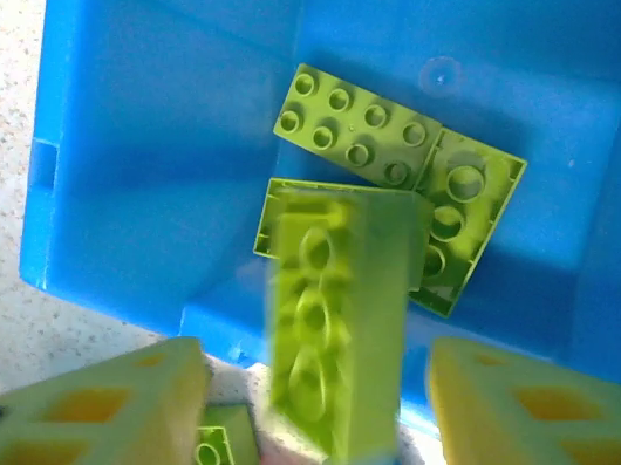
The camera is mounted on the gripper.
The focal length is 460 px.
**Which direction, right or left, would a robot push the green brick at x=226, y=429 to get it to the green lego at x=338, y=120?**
Right

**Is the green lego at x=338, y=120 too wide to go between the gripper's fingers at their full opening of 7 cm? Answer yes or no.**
No

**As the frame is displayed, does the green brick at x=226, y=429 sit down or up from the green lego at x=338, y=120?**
Down

